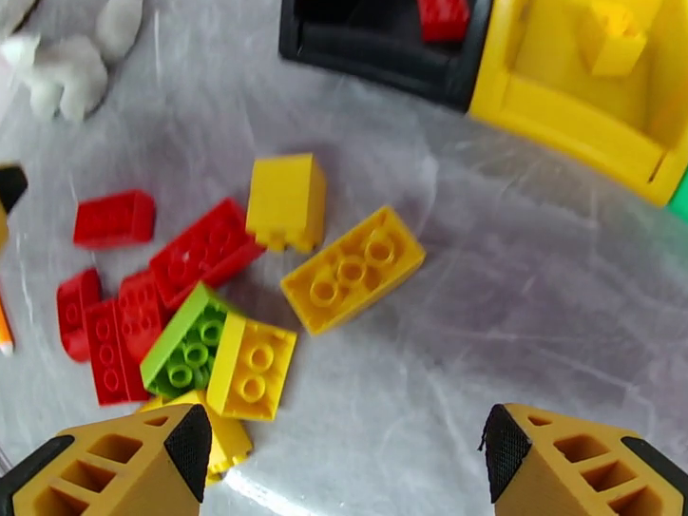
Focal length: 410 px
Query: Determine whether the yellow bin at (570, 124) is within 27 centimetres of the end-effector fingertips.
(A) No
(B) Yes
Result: (B)
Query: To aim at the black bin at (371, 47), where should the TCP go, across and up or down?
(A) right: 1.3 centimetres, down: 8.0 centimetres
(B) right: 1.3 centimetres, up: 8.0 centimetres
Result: (B)
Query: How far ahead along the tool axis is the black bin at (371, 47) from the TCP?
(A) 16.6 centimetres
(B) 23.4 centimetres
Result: (A)
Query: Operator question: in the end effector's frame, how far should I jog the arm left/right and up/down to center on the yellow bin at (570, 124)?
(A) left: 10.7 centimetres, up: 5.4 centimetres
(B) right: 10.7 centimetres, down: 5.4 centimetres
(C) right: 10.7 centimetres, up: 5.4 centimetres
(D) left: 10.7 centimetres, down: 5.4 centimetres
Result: (C)
